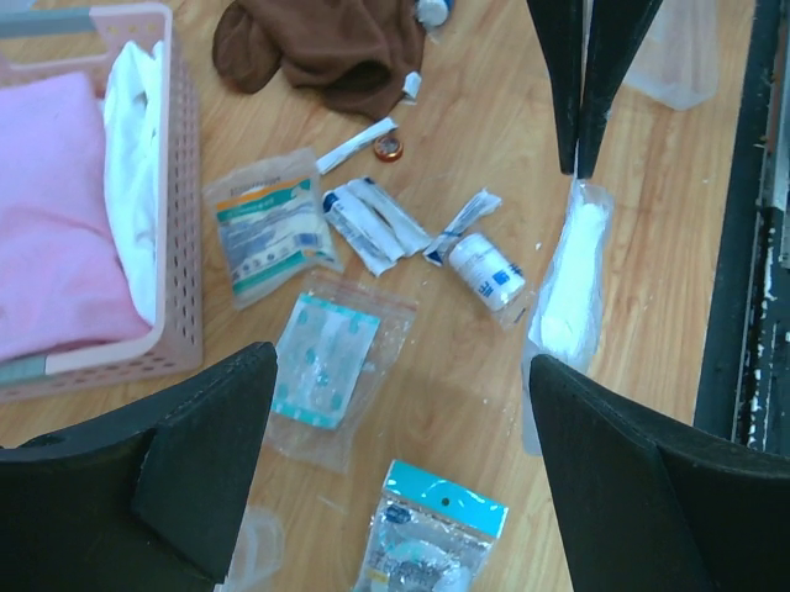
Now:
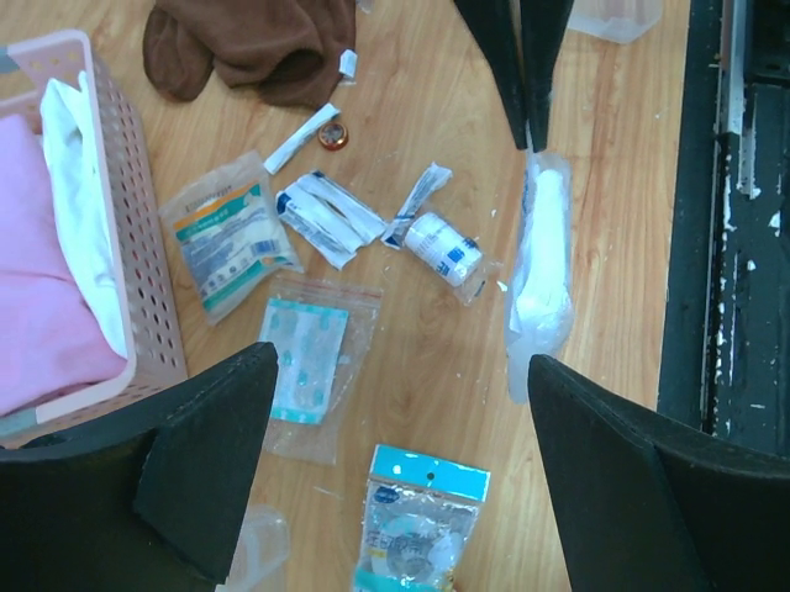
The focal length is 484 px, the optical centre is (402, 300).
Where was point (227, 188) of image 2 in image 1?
[276, 178]
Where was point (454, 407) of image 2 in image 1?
[477, 434]
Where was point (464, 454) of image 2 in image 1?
[482, 484]
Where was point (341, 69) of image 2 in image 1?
[405, 88]
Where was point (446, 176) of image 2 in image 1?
[495, 204]
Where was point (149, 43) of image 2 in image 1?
[221, 35]
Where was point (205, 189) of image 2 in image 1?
[253, 176]
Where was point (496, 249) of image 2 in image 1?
[537, 281]
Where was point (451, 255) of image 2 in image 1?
[495, 277]
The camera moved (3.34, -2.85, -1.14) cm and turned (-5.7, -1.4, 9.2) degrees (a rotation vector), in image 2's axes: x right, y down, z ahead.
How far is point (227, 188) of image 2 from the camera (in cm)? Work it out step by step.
Same point in image 1: (276, 178)
Lens distortion: small
Without the rotation = (276, 178) rotated by (5.7, 1.4, -9.2) degrees = (263, 148)
Parallax in y = 148 - 188 = -40 px
Pixels from centre = 148 - 300 = -152 px
Depth = (focal length * move down - pixels from centre * move ahead) / parallax = (484 * (-2.85) - (-152) * (-1.14)) / (-40) = (-1379.4 - 173.28) / (-40) = -1552.68 / (-40) = 38.8 cm
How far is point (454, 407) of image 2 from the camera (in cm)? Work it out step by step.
Same point in image 1: (477, 434)
Lens distortion: small
Without the rotation = (477, 434) rotated by (5.7, 1.4, -9.2) degrees = (504, 370)
Parallax in x = 504 - 454 = 50 px
Pixels from centre = 504 - 402 = 102 px
Depth = (focal length * move right - pixels from centre * move ahead) / parallax = (484 * 3.34 - 102 * (-1.14)) / 50 = (1616.56 - (-116.28)) / 50 = 1732.84 / 50 = 34.7 cm
